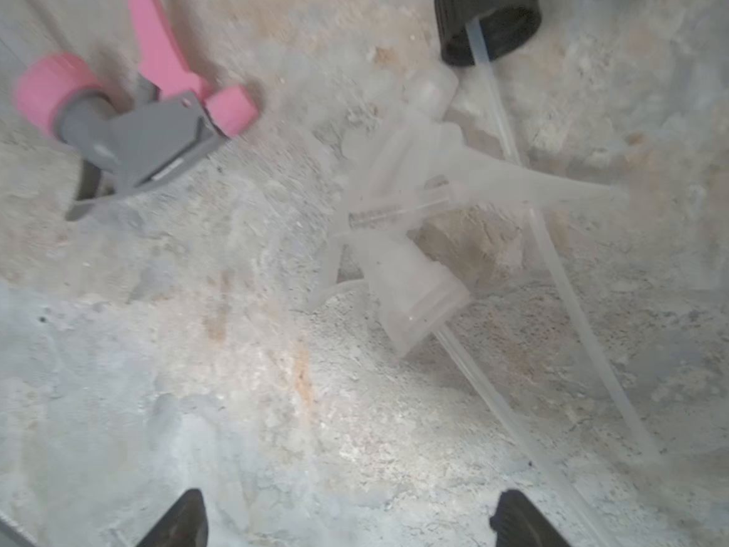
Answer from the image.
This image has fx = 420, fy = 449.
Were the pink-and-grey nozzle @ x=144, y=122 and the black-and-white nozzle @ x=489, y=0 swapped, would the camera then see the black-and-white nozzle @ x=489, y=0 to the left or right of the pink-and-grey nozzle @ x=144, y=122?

Left.

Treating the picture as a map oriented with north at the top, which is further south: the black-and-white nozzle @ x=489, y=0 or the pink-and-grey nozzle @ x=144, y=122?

The pink-and-grey nozzle.

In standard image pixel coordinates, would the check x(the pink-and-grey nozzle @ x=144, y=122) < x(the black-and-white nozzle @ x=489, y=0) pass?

Yes.

